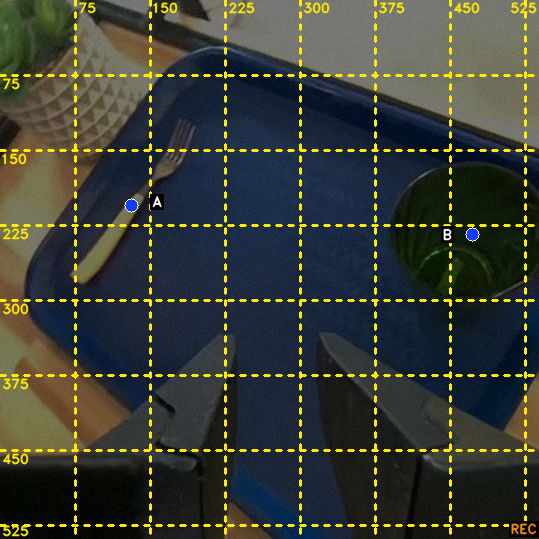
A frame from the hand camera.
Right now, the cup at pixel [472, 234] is 304 millimeters from the gripper tips.
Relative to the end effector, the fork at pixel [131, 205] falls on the left.
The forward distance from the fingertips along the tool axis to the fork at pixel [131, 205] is 409 millimeters.
